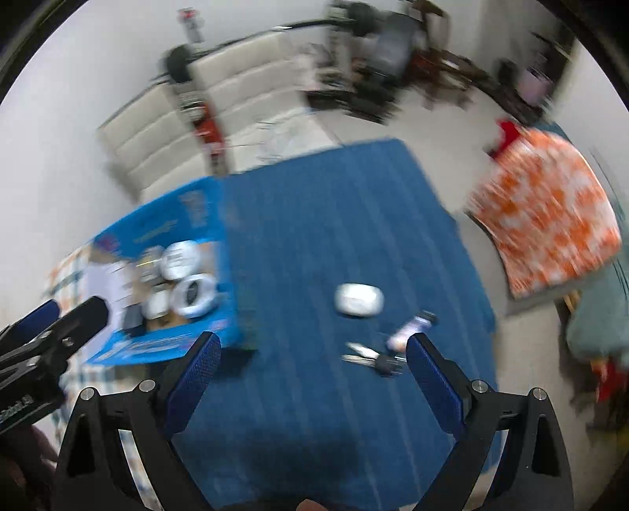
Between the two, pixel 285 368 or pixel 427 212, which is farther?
pixel 427 212

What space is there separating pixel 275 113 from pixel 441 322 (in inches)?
41.69

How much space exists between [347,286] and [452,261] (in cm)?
18.6

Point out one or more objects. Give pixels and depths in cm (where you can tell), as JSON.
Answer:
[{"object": "small tube", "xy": [411, 328]}, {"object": "white case", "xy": [360, 299], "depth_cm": 34.8}]

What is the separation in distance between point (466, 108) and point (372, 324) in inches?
85.27

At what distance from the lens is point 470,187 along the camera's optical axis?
46.85 inches

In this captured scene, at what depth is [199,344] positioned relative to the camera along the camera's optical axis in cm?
10.0

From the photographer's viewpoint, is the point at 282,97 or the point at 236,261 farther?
the point at 282,97

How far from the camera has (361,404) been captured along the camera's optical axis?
1.029 ft

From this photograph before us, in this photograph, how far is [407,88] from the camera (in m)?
1.55

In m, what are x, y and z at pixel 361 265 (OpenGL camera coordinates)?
(0.076, 0.003, -0.379)

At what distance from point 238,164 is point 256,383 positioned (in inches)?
32.48

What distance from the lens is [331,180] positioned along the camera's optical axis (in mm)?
433

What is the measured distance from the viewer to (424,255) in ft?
1.22

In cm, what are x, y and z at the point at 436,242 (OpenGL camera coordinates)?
(20.9, 4.2, -37.4)

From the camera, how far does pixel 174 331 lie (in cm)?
34.3

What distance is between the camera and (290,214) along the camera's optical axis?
1.383ft

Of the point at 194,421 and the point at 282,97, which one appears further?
the point at 282,97
